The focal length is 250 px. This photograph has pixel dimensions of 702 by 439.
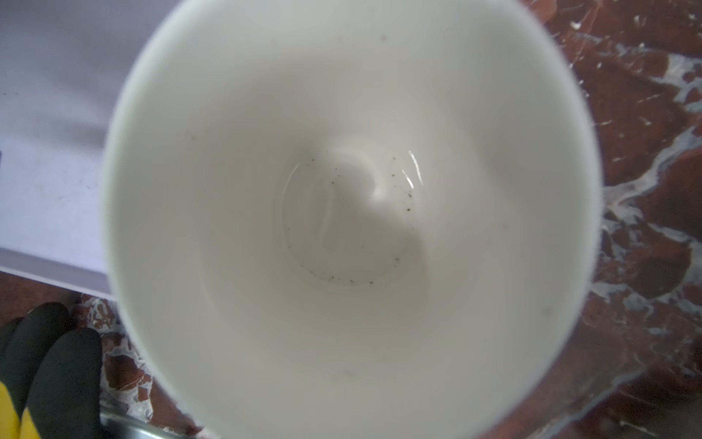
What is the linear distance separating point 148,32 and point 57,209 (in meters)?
0.115

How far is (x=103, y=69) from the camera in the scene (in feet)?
0.487

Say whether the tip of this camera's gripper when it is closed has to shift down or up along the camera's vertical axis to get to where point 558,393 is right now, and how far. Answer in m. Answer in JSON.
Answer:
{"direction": "down", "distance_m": 0.030}

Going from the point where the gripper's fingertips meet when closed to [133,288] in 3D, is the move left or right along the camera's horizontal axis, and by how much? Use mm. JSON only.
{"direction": "left", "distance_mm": 41}

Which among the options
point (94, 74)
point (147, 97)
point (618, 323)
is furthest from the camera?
point (94, 74)

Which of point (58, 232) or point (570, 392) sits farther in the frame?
point (58, 232)

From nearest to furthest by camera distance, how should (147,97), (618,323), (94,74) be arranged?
1. (147,97)
2. (618,323)
3. (94,74)

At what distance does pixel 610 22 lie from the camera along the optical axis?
12.1cm

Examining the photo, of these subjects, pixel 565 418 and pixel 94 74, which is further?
pixel 94 74

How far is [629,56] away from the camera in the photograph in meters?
0.120

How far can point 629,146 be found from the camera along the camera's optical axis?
120mm

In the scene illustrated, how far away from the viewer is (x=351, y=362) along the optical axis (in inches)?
2.46

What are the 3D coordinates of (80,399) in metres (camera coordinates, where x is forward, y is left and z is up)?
(0.127, 0.134, -0.086)

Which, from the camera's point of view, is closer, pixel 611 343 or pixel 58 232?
pixel 611 343

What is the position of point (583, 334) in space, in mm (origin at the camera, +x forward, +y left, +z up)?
(122, -119, -52)

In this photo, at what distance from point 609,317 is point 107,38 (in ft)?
1.013

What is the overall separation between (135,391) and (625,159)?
29.2cm

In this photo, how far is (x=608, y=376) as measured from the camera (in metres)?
0.121

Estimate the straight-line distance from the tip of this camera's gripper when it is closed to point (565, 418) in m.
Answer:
0.123

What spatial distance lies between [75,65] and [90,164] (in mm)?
58

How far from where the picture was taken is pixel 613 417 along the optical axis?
120 millimetres

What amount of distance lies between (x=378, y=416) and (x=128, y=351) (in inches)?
6.87

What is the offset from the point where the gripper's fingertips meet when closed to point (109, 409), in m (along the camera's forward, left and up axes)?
(0.057, 0.141, -0.058)

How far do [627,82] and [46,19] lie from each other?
0.325 metres

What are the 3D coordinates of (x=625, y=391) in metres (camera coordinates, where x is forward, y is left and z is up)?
(0.120, -0.137, -0.077)

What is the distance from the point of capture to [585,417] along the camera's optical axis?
122 mm

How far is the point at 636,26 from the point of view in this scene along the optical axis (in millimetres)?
119
